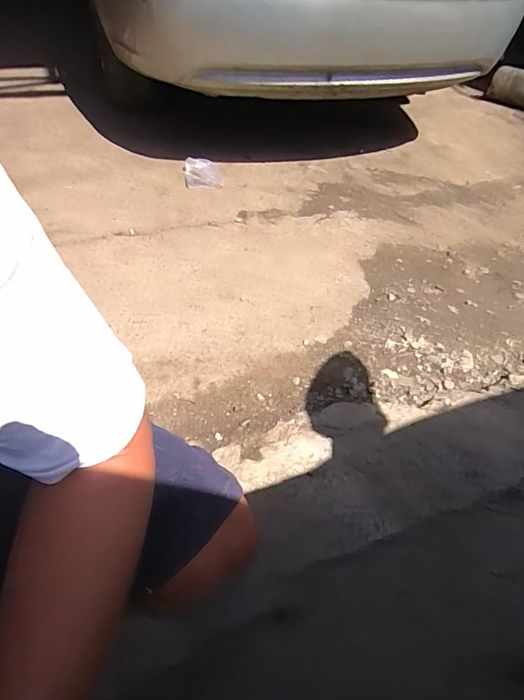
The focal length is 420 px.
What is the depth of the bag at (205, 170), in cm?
159.1
